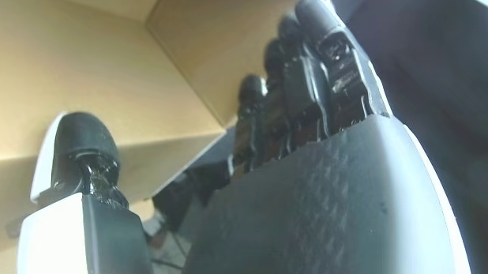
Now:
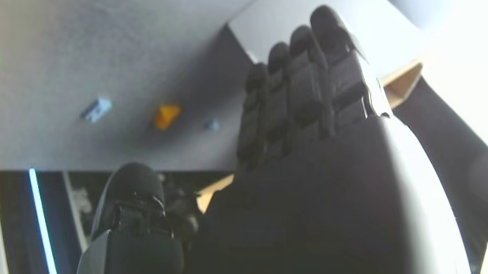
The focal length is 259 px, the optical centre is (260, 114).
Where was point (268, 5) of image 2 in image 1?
out of view
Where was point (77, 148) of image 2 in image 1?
out of view
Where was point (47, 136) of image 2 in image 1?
out of view
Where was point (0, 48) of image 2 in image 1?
out of view
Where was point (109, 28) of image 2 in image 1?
out of view
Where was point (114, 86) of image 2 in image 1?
out of view
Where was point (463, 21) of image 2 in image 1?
out of view
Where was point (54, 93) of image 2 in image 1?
out of view
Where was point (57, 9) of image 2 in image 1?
out of view
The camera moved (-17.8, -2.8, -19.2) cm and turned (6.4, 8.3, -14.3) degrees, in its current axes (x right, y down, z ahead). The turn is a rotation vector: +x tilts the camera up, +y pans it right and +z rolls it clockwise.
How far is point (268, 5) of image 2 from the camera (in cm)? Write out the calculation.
In image 1: out of view, so can't triangulate
Depth ≈ 29.6 cm
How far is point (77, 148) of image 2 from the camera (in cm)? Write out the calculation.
In image 1: out of view, so can't triangulate
Depth ≈ 37.7 cm
